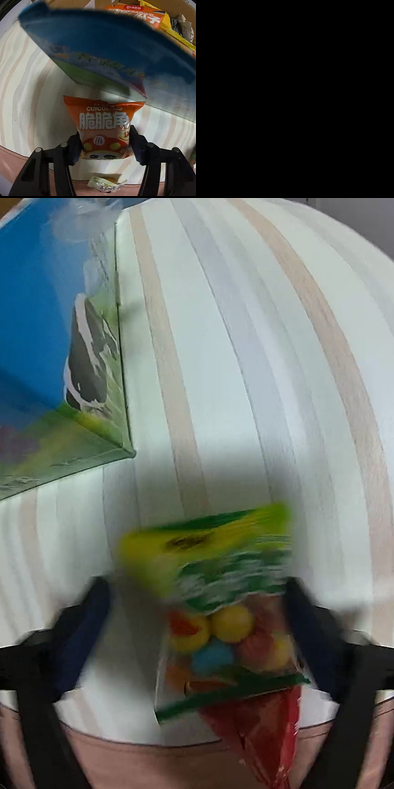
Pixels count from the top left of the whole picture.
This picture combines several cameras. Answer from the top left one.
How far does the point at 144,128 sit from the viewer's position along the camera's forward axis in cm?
12.2

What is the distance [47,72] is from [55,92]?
1.68 inches

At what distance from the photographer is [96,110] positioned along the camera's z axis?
86 millimetres

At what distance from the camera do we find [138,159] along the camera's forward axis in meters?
0.064

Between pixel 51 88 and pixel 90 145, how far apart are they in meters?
0.111

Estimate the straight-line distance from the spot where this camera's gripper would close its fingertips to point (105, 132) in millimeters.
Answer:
49

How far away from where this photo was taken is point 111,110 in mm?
85

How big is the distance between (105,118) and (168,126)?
0.389ft

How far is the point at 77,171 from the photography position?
121mm

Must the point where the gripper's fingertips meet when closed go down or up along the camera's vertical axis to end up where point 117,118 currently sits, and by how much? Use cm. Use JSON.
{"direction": "up", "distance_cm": 2.2}

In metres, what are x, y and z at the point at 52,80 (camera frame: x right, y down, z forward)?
(-0.077, -0.031, 0.142)

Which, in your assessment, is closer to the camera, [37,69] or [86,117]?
[86,117]

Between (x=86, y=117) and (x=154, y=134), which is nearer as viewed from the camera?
(x=86, y=117)

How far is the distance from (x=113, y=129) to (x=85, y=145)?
0.032 m

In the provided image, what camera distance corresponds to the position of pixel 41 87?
0.462 feet

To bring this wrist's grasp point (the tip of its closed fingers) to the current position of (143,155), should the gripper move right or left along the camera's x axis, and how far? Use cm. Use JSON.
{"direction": "right", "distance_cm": 2.7}

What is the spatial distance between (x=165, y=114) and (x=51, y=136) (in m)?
0.195

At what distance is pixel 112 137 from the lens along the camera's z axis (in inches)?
3.14

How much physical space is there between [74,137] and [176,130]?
0.167m

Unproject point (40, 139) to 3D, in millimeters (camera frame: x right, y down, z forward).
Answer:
(-108, 73, 133)

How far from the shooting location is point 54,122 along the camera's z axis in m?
0.135

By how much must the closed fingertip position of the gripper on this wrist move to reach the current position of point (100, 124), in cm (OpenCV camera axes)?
(-1.0, -1.7, -4.6)

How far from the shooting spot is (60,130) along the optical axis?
5.27 inches

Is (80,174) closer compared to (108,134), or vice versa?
(108,134)

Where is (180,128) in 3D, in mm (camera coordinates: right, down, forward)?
(151, 55, 114)
